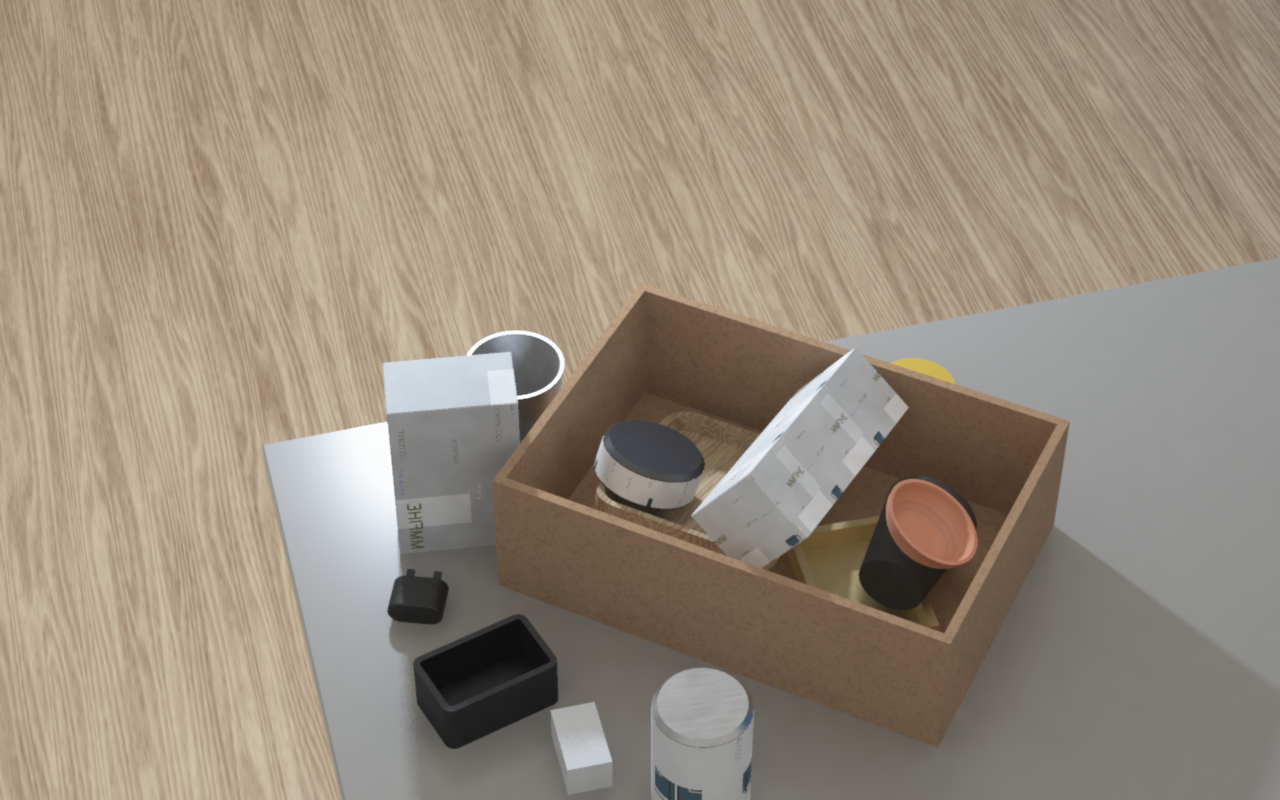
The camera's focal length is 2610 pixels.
<question>Tell me the distance from the viewpoint to the box near (x=449, y=446). In m, please.</question>
<answer>~2.05 meters</answer>
<question>Quick check: how far is the tray near (x=486, y=681) from the block near (x=581, y=748) in m?</question>
<answer>~0.12 meters</answer>
<question>What's the depth to pixel (x=673, y=761) in m?</question>
<answer>~1.87 meters</answer>
